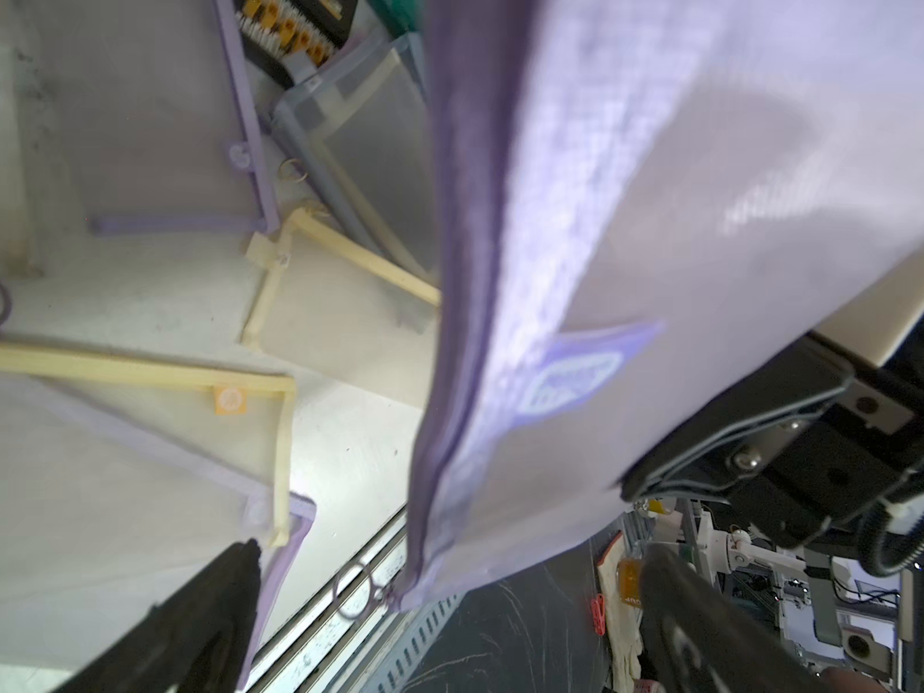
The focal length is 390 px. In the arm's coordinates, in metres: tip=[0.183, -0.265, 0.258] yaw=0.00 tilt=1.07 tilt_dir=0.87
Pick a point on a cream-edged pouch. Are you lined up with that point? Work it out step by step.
Cream-edged pouch: pixel (268, 384)
Where the gripper would land if it went straight down: (160, 500)
Error right in the image: about 0.056 m
Error up in the image: about 0.076 m
Image right, in the arm's axes = (cos(yaw), sin(yaw)) = (cos(0.00), sin(0.00)) = (1.000, 0.000)
Image up, in the arm's axes = (-sin(yaw), cos(yaw)) = (0.000, 1.000)
Move = error right * image right + error up * image up = 0.056 * (1.000, 0.000) + 0.076 * (0.000, 1.000) = (0.056, 0.076) m
Target = tip + move = (0.183, -0.265) + (0.056, 0.076) = (0.239, -0.189) m
Length of the move = sqrt(0.056^2 + 0.076^2) = 0.094 m
Lined up (within 0.02 m)? 0.094 >= 0.02, so no
